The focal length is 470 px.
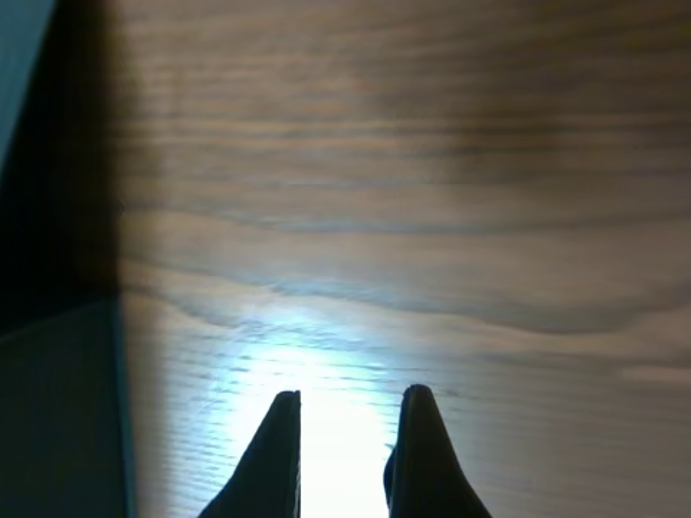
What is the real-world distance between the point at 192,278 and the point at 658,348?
0.572ft

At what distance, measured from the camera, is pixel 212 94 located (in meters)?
0.179

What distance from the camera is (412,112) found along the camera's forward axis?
0.169 m

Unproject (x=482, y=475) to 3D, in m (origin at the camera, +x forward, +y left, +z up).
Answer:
(0.187, -0.053, -0.084)

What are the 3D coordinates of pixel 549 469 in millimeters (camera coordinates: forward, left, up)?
(183, -76, -79)

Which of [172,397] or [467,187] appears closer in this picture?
[467,187]

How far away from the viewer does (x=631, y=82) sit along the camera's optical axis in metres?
0.158

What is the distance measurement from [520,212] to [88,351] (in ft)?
0.572

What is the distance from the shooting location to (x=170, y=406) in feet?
0.672

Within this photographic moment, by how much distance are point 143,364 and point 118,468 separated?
0.051m

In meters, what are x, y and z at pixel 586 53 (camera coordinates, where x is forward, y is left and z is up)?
(0.158, -0.077, 0.066)

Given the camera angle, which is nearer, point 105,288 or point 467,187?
point 467,187

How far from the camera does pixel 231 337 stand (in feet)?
0.639

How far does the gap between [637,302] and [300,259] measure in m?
0.119

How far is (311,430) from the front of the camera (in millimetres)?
196

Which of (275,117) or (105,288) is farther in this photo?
(105,288)

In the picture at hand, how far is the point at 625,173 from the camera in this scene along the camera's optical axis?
0.163 m

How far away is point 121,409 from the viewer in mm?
206

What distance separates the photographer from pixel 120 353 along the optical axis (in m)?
0.202

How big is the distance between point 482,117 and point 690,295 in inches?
3.55

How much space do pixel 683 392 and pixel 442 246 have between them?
0.094 metres
